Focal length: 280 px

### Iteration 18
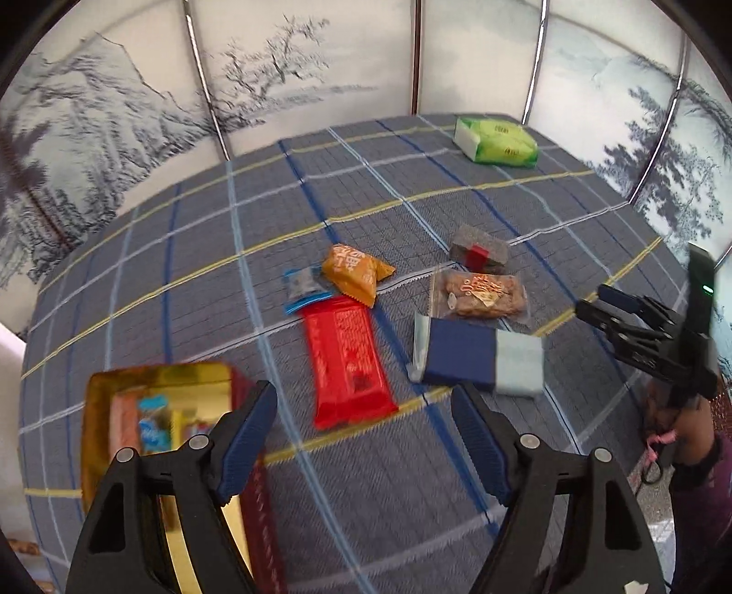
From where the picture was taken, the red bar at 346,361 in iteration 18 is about 21.6 cm away.

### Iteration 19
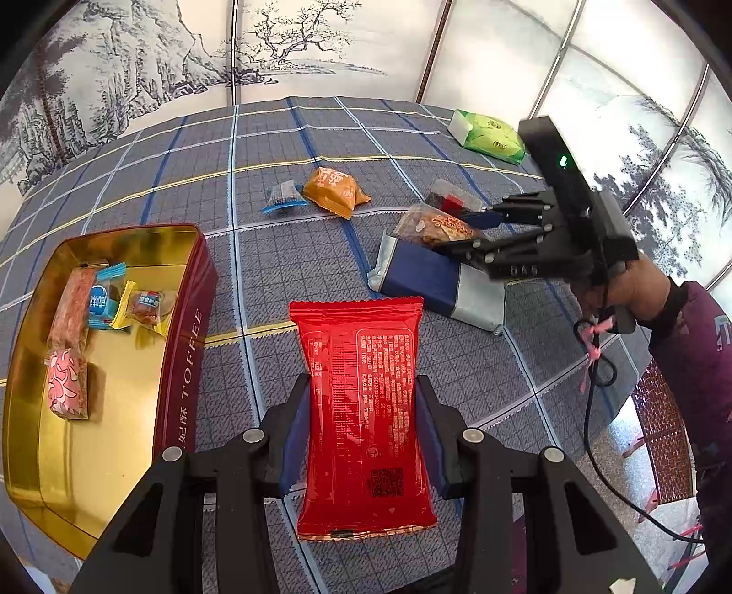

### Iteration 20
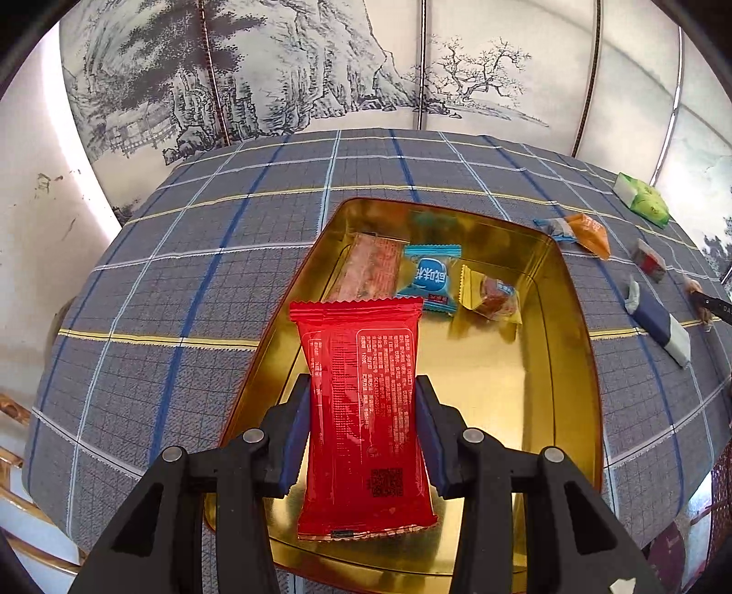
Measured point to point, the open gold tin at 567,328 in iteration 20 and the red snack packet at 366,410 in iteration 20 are 14.6 cm apart.

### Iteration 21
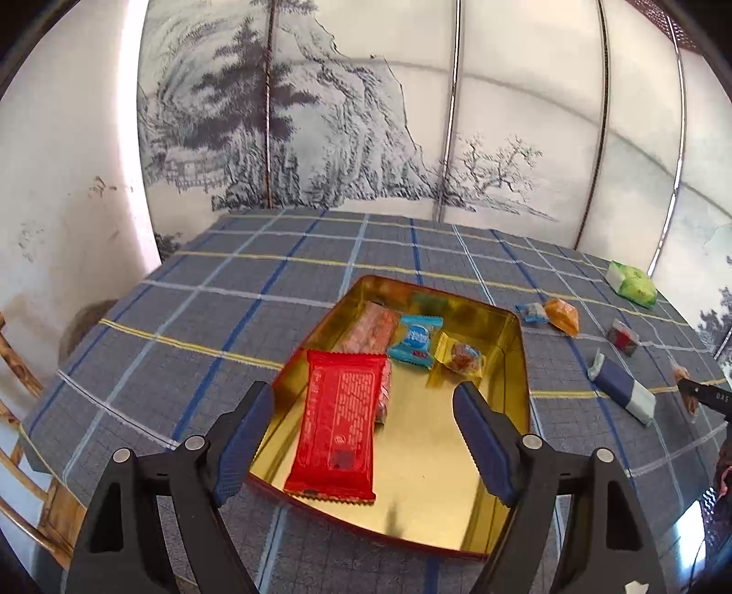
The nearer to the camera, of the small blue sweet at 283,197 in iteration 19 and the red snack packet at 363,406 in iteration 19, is the red snack packet.
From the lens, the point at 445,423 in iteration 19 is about 8.2 cm away.
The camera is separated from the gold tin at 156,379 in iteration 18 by 19.2 cm.
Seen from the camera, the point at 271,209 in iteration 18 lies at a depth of 34.1 cm.
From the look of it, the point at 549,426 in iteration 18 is 18.9 cm from the camera.
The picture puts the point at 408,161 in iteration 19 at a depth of 34.8 cm.
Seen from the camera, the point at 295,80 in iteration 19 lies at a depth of 49.7 cm.
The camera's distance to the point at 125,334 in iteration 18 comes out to 24.7 cm.
